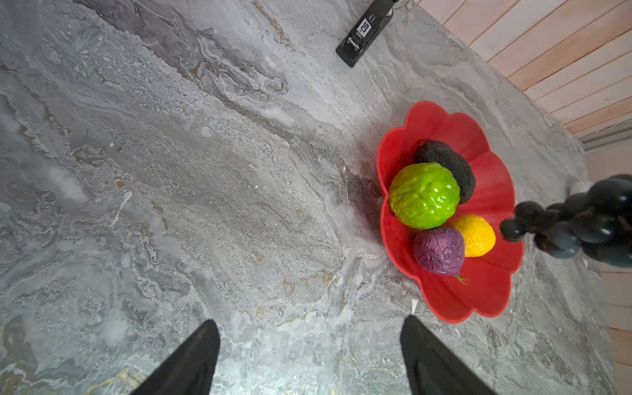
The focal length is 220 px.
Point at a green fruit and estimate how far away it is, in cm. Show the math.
Position in the image: (424, 191)
Edges: (424, 163), (424, 228)
Span in the image = 228 - 163 = 65 px
Real span ≈ 7.1 cm
Distance = focal length · real span / span in the image = 220 · 7.1 / 65 = 24.0 cm
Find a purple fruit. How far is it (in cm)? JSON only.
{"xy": [439, 243], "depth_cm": 24.4}
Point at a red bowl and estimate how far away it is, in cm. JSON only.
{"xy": [453, 299], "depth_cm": 27.8}
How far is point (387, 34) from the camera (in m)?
0.356
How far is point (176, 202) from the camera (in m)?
0.201
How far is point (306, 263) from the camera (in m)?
0.237
